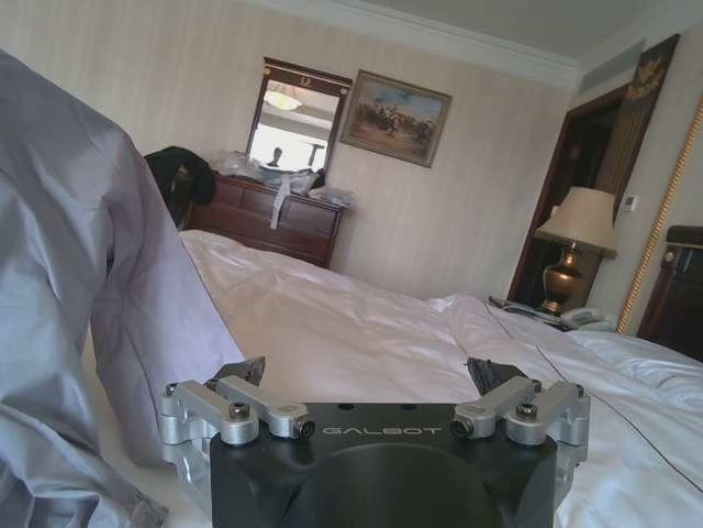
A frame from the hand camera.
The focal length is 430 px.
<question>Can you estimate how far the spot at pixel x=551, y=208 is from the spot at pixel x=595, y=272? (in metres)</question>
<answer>1.172 metres</answer>
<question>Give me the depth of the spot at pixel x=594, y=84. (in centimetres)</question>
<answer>320.3 centimetres</answer>
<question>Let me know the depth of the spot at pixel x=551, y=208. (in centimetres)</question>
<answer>355.2 centimetres</answer>
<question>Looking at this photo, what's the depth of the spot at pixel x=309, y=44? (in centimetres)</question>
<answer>356.6 centimetres</answer>
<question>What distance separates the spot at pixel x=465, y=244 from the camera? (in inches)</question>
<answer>147.5 inches</answer>
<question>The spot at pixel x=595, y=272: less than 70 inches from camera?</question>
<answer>no</answer>
